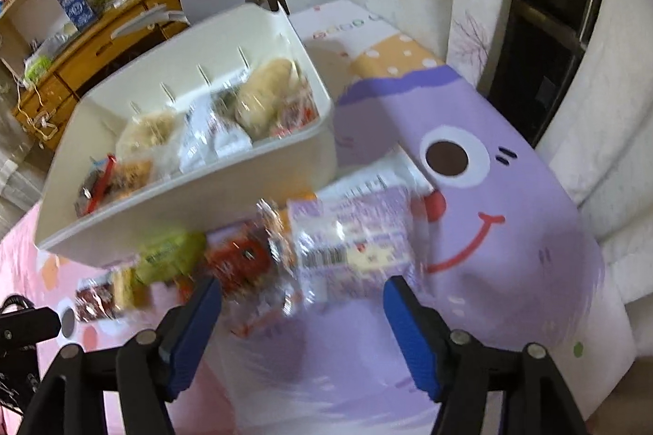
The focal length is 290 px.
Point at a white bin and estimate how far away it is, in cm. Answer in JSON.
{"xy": [216, 195], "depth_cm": 19.5}
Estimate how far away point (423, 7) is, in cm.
25.2
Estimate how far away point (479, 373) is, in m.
0.057
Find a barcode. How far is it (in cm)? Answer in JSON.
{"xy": [315, 258], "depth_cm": 17.0}
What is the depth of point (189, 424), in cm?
16.9
